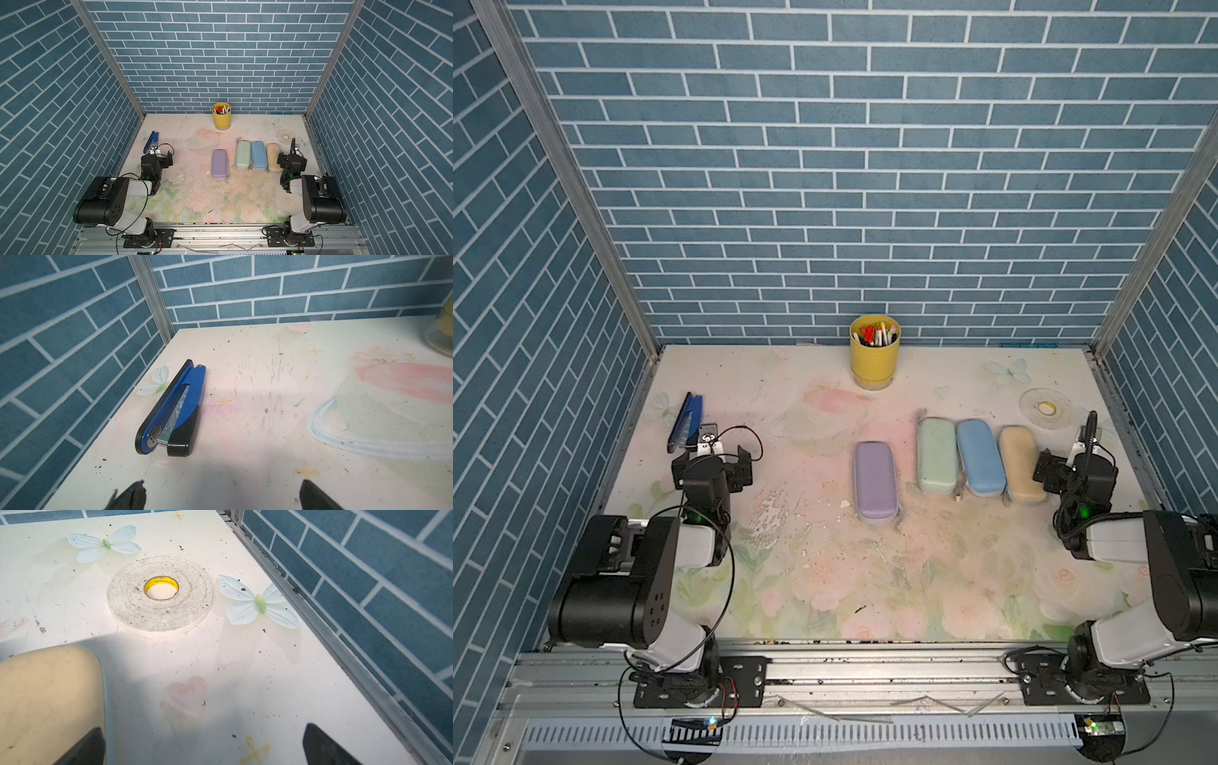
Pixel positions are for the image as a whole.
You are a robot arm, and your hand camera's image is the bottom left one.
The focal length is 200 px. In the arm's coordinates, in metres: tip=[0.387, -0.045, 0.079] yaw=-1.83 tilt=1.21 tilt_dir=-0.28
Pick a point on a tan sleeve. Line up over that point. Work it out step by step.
Tan sleeve: pixel (34, 712)
Where the gripper would land: (194, 762)
Offset right in the image ≈ -0.098 m
Offset up in the image ≈ 0.014 m
Image right, in the arm's axes = (cos(yaw), sin(yaw)) = (cos(-1.83), sin(-1.83)) = (-0.256, -0.967)
Image up, in the arm's axes = (-sin(yaw), cos(yaw)) = (0.967, -0.256)
Move = offset right × image right + offset up × image up = -0.098 × (-0.256, -0.967) + 0.014 × (0.967, -0.256) = (0.039, 0.091) m
New position = tip + move = (0.387, -0.045) + (0.039, 0.091) = (0.426, 0.046) m
Length of the move = √(0.039² + 0.091²) = 0.099 m
Lined up to begin with (within 0.02 m)? 0.099 ≥ 0.02, so no
